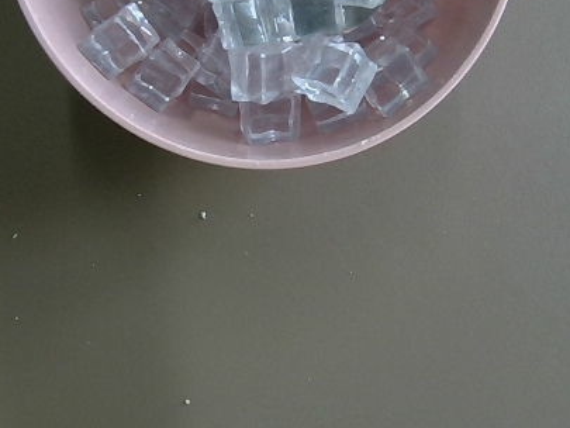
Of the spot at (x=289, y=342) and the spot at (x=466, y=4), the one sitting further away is the spot at (x=289, y=342).
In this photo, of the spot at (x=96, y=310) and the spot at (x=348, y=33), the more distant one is the spot at (x=96, y=310).
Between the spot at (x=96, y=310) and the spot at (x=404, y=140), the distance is 187 mm.
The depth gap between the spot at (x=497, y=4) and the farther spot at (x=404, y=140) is 99 mm.
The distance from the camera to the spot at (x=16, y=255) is 343 mm.
